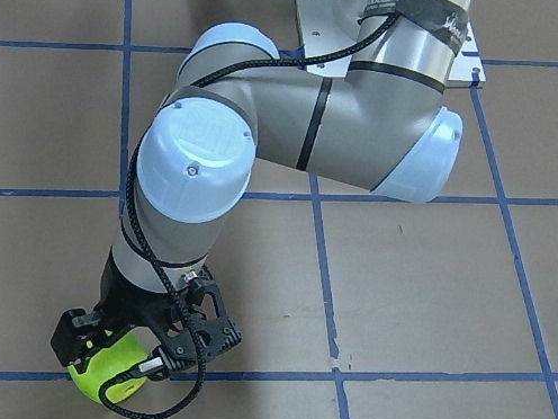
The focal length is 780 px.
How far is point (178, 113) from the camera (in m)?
0.529
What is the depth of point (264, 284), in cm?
91.9
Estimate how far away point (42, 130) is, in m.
1.018
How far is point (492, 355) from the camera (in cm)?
88.3
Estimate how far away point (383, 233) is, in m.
0.958
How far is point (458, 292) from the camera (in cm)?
92.1
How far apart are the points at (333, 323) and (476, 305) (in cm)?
17.5
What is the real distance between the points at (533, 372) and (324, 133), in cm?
46.4
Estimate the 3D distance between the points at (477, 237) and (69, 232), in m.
0.499
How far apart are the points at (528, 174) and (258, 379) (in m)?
0.466
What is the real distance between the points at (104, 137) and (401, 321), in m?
0.434
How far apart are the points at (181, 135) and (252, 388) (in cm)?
41.4
